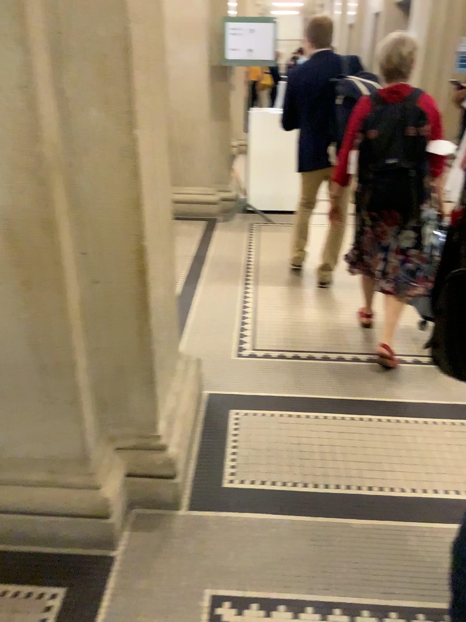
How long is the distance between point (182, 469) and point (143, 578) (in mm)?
459

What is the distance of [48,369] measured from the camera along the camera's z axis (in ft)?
4.98

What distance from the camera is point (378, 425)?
7.57 ft

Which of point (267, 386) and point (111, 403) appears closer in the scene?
point (111, 403)

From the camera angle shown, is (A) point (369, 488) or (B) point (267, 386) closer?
(A) point (369, 488)

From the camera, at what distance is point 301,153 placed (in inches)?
134

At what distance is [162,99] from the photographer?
1717mm

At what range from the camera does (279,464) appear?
2076 mm

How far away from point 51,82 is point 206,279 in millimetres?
2556

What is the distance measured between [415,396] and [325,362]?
1.63 ft

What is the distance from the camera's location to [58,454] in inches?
65.5

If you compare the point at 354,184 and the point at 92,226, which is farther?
the point at 354,184

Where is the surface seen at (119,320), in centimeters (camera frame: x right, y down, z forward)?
(-37, 4, 165)

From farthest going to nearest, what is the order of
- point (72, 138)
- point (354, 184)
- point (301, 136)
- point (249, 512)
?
point (301, 136)
point (354, 184)
point (249, 512)
point (72, 138)

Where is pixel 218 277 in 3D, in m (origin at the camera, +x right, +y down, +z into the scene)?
(-0.12, -0.24, 3.88)

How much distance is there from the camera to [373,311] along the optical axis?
329 cm

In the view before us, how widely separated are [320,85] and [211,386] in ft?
6.47

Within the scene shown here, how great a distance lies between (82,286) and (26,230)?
29 centimetres

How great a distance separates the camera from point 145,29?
1.51 m

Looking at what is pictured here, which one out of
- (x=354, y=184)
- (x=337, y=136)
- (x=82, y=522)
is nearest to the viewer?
(x=82, y=522)

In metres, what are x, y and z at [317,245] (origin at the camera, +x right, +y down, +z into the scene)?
(0.62, -0.47, 3.80)

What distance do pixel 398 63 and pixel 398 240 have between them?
816 millimetres

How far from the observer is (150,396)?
1.77 m
